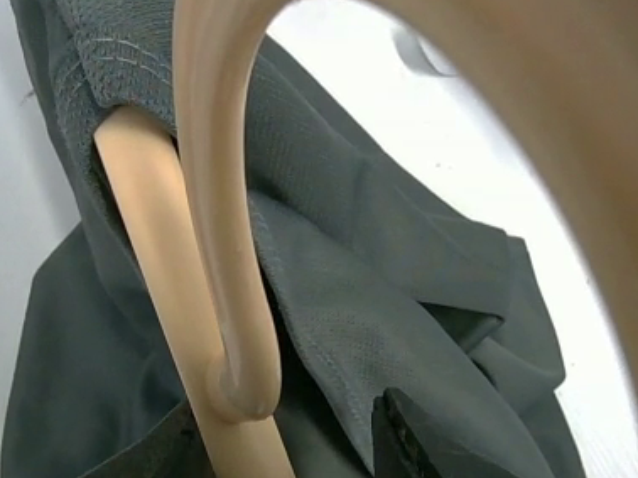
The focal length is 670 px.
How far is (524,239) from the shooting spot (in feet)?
1.091

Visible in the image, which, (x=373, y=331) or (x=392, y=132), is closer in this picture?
(x=373, y=331)

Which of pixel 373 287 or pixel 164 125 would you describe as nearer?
pixel 164 125

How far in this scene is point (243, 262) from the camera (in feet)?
0.322

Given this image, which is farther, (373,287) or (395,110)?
(395,110)

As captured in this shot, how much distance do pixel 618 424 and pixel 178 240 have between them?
265 millimetres

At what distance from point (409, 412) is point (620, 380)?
0.752ft

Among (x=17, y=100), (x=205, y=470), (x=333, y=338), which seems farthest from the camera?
(x=17, y=100)

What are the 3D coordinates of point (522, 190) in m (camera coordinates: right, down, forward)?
(0.104, -0.025, 0.347)

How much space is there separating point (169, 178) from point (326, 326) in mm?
70

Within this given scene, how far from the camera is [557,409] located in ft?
0.972

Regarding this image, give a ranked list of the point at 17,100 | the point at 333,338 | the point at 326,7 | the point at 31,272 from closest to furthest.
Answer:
the point at 333,338
the point at 31,272
the point at 17,100
the point at 326,7

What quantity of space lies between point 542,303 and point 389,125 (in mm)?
119

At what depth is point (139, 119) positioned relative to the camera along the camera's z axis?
117 mm

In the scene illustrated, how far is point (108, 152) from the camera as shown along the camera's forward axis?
0.376 feet

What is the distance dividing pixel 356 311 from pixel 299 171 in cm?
4.1

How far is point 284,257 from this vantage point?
0.170 m

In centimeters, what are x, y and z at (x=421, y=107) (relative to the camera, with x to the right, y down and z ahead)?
(5.4, -6.9, 36.1)

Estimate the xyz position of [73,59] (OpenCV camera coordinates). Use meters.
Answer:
(-0.043, -0.031, 0.117)

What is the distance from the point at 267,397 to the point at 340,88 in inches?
10.86

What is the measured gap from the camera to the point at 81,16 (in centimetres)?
12.0

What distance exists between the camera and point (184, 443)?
0.106 metres

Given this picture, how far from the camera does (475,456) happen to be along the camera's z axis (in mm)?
100
